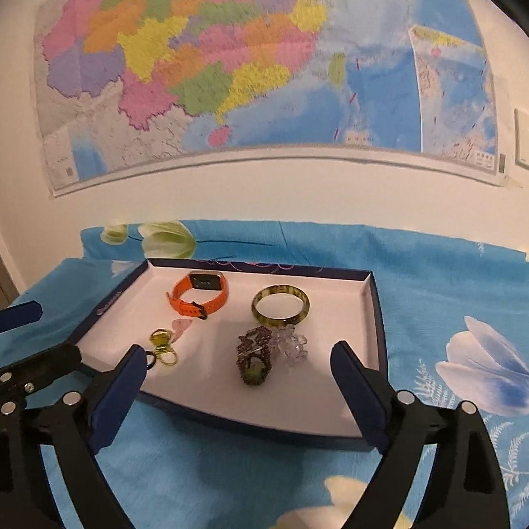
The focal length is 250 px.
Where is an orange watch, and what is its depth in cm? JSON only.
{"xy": [195, 279], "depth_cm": 30.7}
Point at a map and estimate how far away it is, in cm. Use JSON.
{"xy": [141, 79], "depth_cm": 28.8}
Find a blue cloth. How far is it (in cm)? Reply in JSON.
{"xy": [173, 472], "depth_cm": 13.6}
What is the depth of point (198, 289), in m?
0.314
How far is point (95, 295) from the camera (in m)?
0.338
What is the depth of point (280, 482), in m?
0.124
